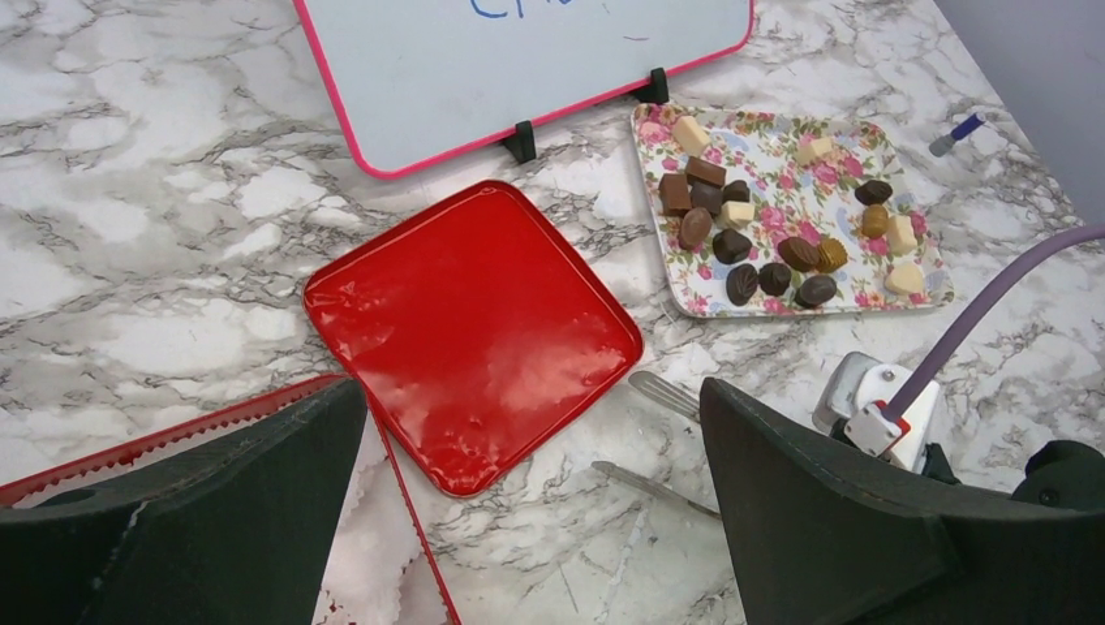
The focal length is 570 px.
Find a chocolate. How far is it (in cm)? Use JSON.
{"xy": [730, 241], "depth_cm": 47.2}
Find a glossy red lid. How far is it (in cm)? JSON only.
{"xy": [465, 313], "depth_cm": 40.3}
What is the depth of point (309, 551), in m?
0.115
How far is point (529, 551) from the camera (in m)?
0.357
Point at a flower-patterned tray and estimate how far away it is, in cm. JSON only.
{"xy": [807, 207], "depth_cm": 53.3}
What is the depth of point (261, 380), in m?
0.354
